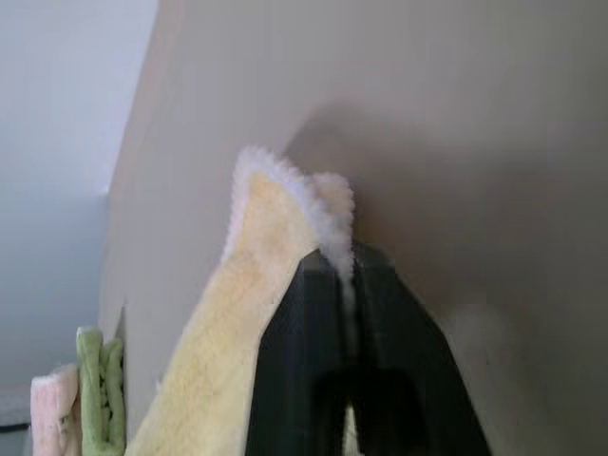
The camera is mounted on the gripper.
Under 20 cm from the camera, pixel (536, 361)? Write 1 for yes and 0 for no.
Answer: 1
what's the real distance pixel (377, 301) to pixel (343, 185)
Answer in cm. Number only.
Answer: 5.5
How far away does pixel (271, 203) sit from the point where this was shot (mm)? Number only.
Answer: 131
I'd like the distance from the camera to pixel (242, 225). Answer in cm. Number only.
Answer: 14.7
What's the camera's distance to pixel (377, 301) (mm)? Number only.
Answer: 68
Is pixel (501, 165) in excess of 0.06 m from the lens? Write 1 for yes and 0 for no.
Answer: 1
